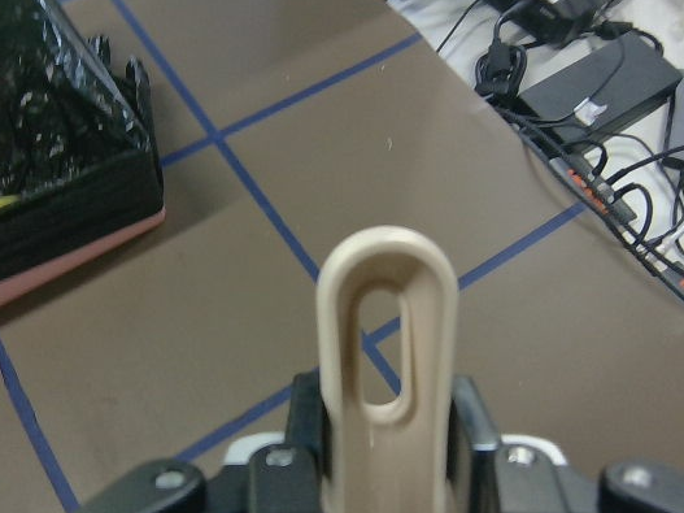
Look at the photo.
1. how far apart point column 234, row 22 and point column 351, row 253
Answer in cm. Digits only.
56.4
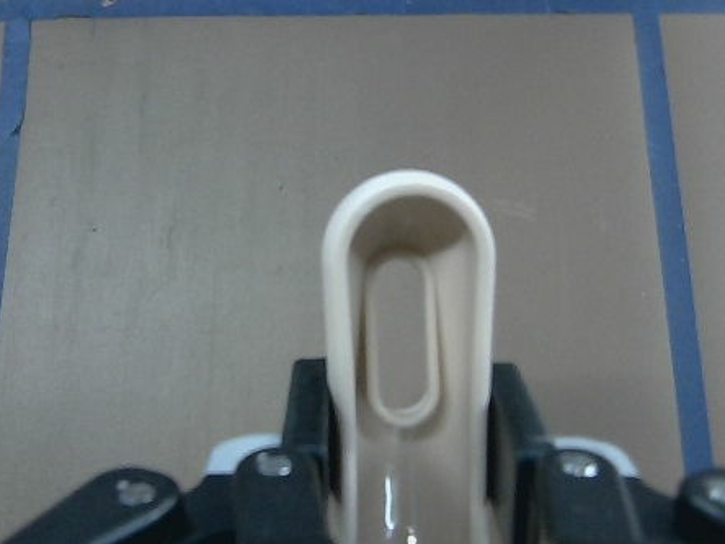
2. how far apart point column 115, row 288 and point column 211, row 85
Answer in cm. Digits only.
8.2
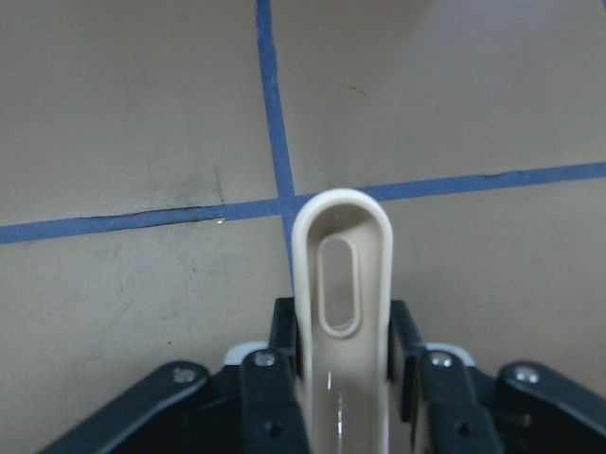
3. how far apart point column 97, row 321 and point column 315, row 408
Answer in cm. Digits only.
13.6
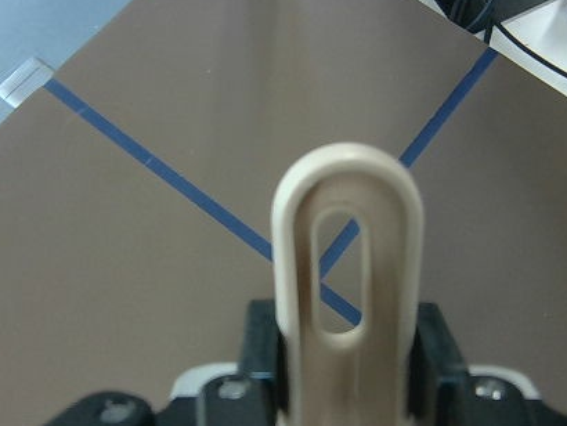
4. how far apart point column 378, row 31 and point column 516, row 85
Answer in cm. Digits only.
11.9
